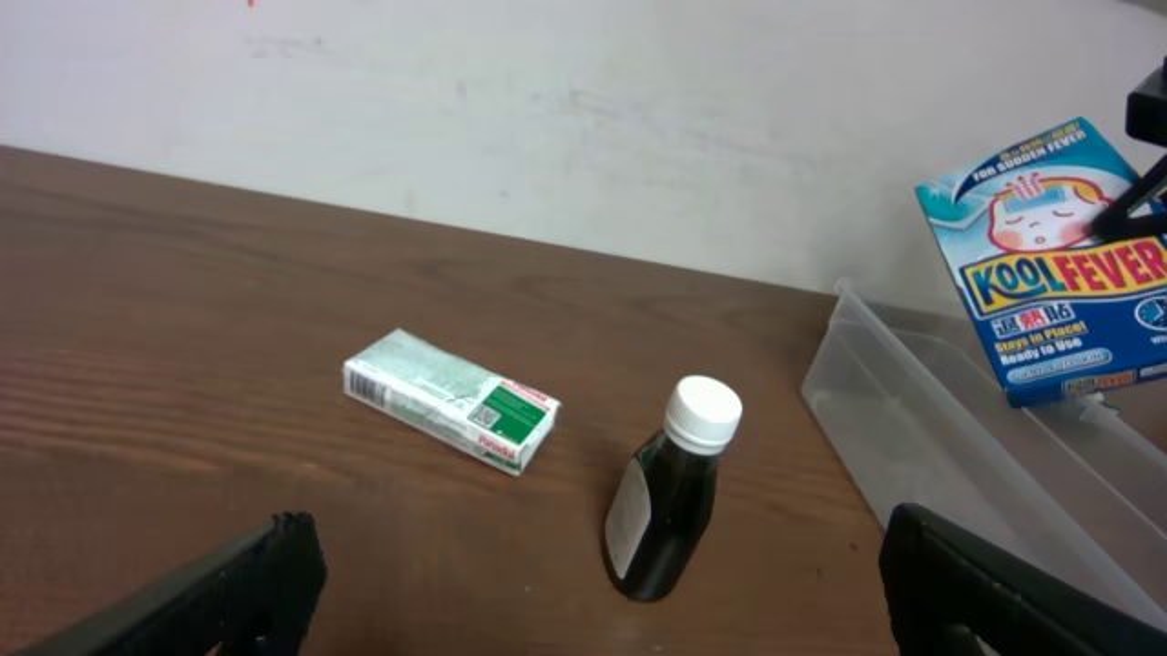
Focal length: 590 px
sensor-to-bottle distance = 0.26m
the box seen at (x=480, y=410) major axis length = 0.12m
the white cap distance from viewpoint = 0.24m
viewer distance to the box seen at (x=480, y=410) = 0.34m
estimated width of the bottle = 0.04m
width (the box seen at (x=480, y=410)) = 0.05m
